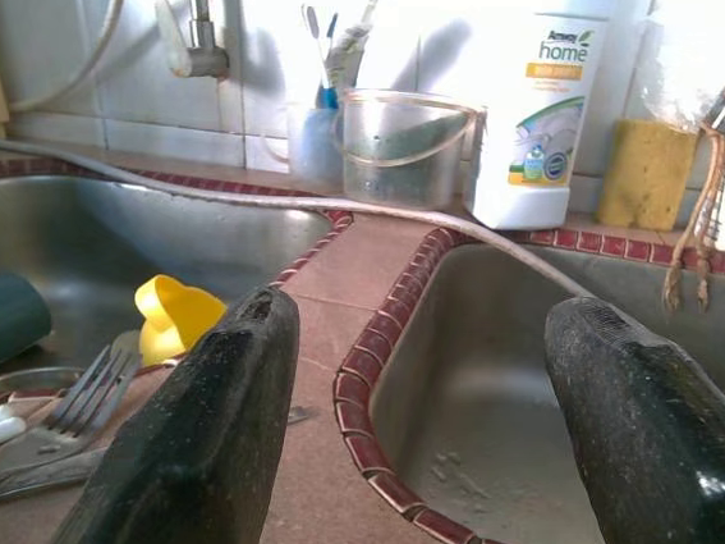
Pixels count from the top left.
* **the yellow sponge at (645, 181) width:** 0.063 metres
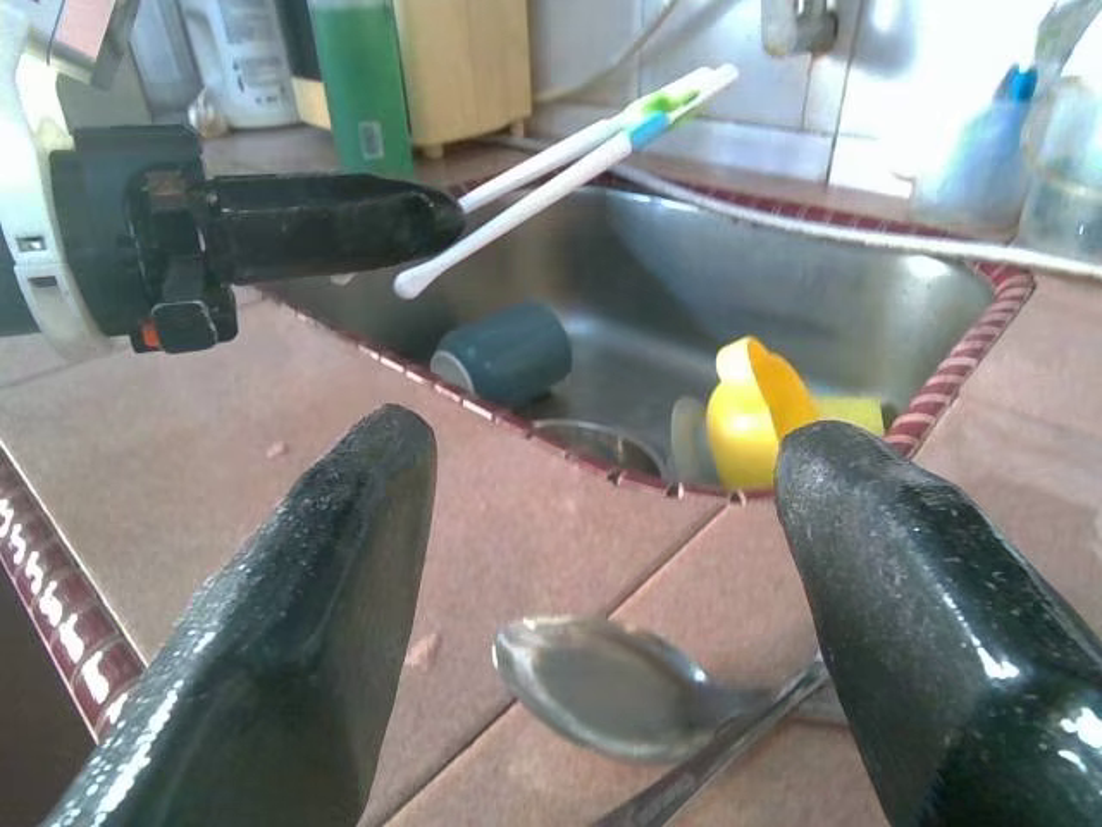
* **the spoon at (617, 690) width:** 0.033 metres
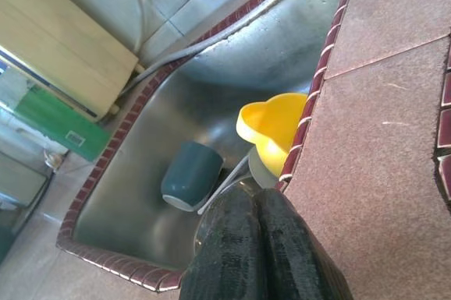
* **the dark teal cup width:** 0.078 metres
